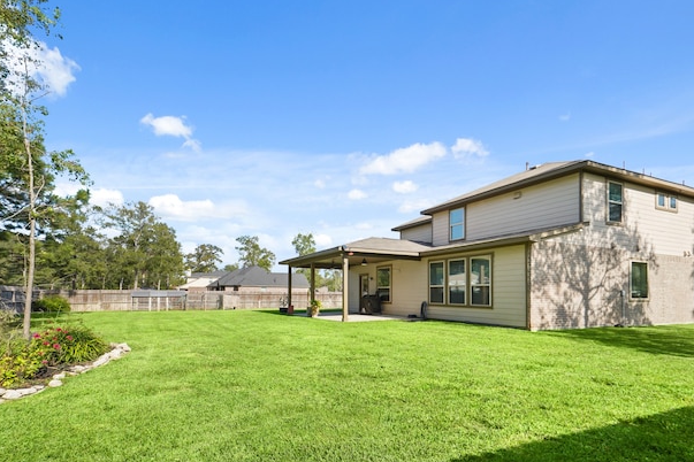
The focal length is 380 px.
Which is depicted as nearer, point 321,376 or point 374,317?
point 321,376

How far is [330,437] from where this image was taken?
3.02m

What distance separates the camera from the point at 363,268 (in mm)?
18676

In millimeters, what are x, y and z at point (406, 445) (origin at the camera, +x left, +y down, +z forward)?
(-447, 1608, 2853)

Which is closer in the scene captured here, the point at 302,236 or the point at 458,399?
the point at 458,399

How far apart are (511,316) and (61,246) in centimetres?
1780

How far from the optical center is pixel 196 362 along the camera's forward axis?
608 centimetres

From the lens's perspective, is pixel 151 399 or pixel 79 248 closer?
pixel 151 399

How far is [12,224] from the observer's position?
48.6 feet

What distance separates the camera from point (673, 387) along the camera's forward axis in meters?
4.38

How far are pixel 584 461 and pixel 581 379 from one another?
2533 mm

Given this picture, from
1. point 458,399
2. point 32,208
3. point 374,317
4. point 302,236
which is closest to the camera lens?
point 458,399

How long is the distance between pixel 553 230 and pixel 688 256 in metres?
7.02

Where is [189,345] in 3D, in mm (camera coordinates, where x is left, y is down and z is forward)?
(3289, 2388, 7904)

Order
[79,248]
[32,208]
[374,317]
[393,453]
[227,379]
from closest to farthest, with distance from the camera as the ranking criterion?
[393,453], [227,379], [32,208], [374,317], [79,248]

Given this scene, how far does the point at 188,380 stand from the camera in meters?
4.88

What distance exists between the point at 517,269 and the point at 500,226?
112 inches

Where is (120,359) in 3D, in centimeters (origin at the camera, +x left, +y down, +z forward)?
(379, 214, 632)

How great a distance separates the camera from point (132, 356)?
21.5 feet

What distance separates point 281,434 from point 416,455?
1.10 meters

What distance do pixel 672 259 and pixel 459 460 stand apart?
1423 cm

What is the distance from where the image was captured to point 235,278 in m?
41.4

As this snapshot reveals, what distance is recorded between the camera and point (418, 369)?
5.39 m
